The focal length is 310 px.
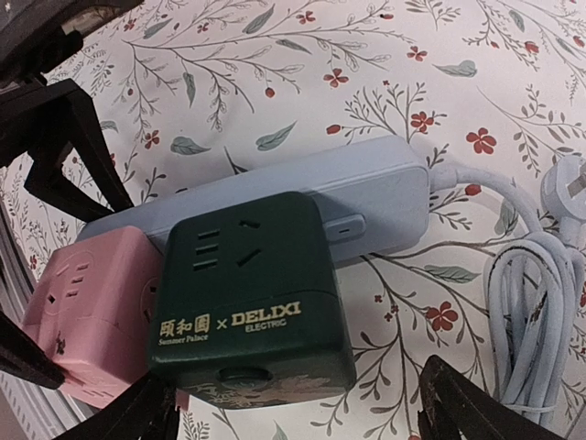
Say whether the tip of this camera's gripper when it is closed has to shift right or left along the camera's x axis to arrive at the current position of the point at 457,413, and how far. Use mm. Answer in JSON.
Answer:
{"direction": "right", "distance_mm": 43}

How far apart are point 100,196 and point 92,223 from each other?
8.1 cm

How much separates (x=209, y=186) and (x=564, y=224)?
18.3cm

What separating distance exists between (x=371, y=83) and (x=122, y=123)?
0.616 feet

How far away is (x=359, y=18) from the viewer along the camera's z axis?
181mm

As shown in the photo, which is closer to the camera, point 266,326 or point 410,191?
point 266,326

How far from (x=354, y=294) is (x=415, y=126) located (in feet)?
0.312

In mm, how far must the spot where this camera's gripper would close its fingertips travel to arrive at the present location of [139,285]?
64

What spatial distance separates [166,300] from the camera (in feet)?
0.269

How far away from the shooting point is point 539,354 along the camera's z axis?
10.1 cm

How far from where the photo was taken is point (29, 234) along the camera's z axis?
227 mm

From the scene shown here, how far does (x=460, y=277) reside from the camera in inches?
5.42

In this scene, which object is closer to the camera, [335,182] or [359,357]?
[335,182]

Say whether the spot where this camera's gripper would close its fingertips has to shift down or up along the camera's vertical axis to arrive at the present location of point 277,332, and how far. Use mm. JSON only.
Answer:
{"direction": "up", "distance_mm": 27}

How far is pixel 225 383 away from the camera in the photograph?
77 mm

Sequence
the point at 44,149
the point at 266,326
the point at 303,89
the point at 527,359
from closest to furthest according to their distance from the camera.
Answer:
the point at 266,326
the point at 527,359
the point at 44,149
the point at 303,89

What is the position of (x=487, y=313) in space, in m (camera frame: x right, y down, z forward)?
(0.096, 0.047, 0.130)

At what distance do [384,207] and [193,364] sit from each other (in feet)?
0.283

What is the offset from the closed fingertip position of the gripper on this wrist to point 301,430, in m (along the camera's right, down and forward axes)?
(0.003, 0.060, 0.047)

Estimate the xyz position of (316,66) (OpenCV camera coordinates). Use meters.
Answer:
(0.014, -0.095, 0.181)

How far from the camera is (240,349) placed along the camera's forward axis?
0.069 metres

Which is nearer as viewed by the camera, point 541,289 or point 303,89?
point 541,289

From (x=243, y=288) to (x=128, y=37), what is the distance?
298mm

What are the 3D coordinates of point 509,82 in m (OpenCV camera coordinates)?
(0.132, -0.084, 0.148)

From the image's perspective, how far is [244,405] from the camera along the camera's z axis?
9.9 cm

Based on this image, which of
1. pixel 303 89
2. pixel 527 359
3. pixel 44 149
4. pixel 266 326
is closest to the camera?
pixel 266 326

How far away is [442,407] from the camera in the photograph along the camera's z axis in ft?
0.254
